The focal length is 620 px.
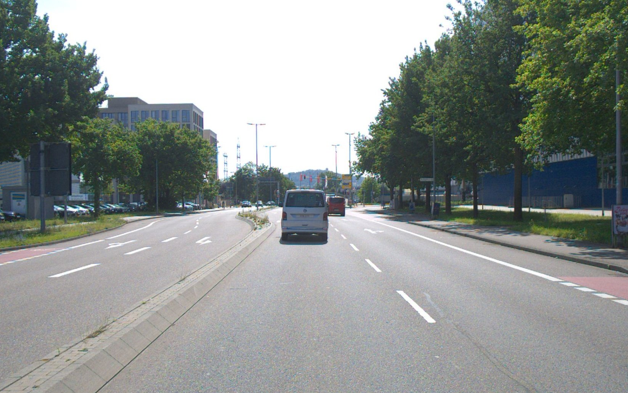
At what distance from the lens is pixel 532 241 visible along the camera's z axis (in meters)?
22.4

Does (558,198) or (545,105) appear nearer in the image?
(545,105)

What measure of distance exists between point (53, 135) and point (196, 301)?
33621 mm

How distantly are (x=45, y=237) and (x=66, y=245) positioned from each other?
3743 mm

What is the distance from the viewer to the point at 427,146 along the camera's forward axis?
183ft

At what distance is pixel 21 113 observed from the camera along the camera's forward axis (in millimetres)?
33040

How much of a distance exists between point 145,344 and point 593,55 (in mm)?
16148

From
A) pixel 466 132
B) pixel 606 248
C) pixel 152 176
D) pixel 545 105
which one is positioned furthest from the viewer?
pixel 152 176

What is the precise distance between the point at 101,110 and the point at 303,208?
2103cm

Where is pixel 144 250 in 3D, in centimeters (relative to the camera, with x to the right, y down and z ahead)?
(-586, 177, 2134)

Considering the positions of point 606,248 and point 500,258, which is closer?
point 500,258

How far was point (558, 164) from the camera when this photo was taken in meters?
67.4

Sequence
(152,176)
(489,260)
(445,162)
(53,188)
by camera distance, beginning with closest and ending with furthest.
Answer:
1. (489,260)
2. (53,188)
3. (445,162)
4. (152,176)

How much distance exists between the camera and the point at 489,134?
40585 mm

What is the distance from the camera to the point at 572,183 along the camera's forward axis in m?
64.0

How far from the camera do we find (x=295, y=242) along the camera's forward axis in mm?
23162

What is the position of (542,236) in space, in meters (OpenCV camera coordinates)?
(8.99, 1.51, 24.14)

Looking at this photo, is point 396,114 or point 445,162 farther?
point 396,114

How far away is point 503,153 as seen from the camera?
44903mm

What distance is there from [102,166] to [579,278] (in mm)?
49292

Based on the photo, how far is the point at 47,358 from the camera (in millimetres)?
6118

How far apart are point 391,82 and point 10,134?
38.1m

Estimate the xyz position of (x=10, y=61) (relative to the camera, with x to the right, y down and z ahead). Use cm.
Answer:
(-1536, -650, 3139)
